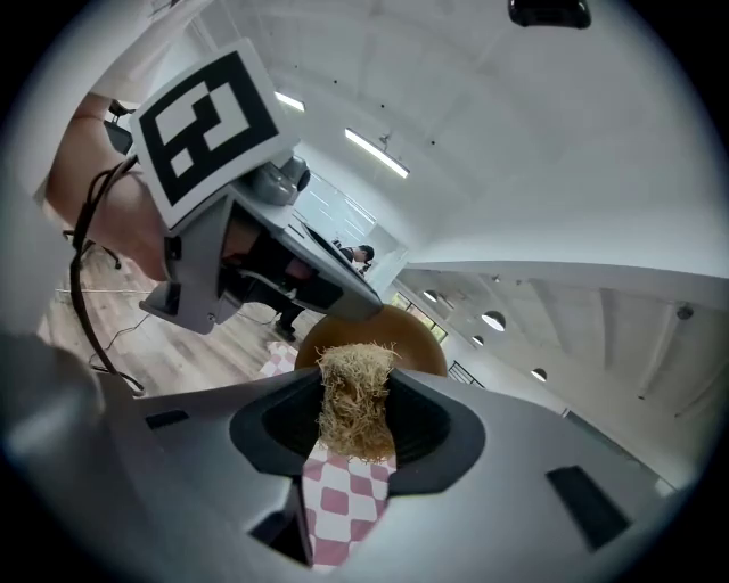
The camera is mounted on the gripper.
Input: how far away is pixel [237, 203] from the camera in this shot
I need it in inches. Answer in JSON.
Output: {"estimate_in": 2.4}
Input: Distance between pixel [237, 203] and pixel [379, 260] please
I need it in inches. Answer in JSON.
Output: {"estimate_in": 163.7}
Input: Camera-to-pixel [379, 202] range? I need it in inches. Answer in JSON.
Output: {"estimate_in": 134.6}
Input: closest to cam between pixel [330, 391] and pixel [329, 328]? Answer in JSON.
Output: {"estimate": "pixel [330, 391]"}
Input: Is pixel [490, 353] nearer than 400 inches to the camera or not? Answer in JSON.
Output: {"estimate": true}
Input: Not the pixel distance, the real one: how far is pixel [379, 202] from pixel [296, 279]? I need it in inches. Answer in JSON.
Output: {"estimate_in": 149.0}
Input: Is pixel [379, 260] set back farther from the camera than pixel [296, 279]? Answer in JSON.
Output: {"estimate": true}
